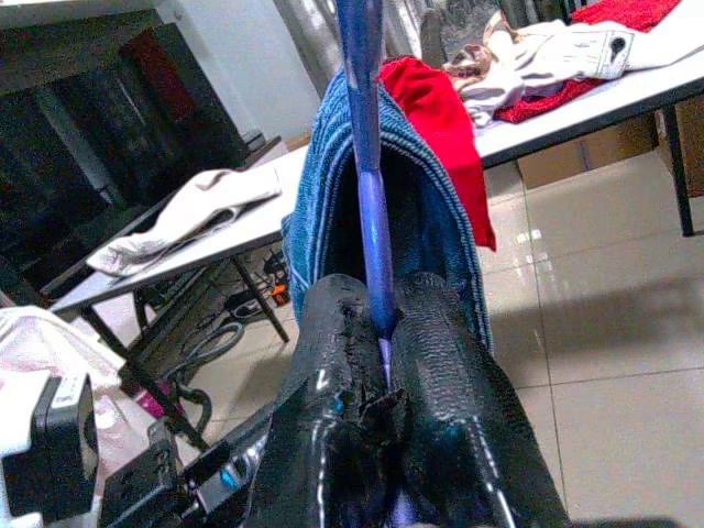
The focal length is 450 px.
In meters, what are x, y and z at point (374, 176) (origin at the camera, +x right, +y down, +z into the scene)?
(0.004, -0.016, 0.085)

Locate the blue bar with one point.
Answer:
[370,187]

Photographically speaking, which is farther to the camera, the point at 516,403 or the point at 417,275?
the point at 417,275

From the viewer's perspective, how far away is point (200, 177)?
1.224 meters

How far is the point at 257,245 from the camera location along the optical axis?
0.834m

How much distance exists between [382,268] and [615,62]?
2.285ft

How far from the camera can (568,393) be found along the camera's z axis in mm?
1032

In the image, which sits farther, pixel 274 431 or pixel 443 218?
pixel 443 218

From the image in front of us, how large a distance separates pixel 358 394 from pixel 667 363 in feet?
3.848

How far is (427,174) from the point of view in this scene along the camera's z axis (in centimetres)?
12.2

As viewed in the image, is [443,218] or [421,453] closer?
[421,453]

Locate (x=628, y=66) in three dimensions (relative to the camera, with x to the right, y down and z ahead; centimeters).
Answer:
(38.1, -26.8, 61.1)

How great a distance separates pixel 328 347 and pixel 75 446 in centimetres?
12.6

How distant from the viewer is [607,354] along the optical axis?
1066 millimetres

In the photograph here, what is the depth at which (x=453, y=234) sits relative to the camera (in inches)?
5.12

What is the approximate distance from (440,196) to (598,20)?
3.232 feet

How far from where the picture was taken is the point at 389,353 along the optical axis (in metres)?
0.072

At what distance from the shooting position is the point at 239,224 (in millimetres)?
942
